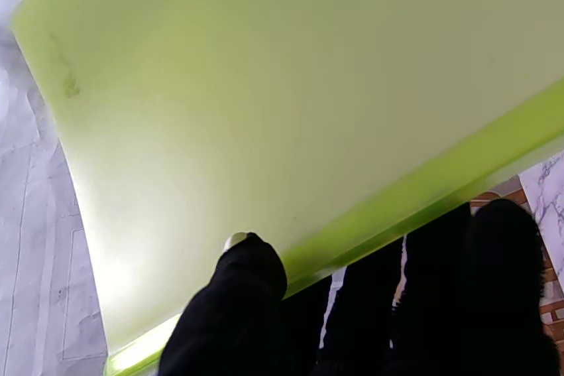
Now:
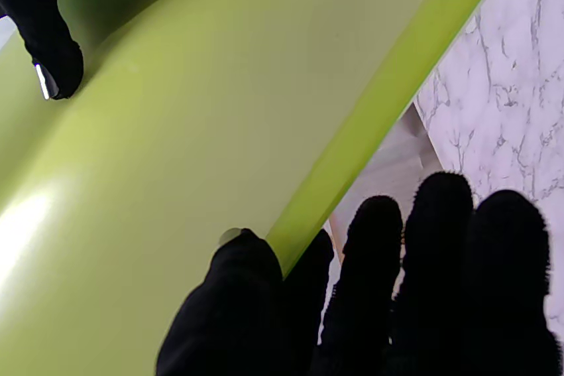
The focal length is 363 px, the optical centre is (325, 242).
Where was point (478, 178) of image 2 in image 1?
hidden
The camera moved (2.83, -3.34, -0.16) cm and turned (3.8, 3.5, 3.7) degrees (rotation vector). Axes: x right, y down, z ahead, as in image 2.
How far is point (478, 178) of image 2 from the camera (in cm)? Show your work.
Match in image 1: hidden, so can't triangulate
Depth by eye ≈ 41.6 cm
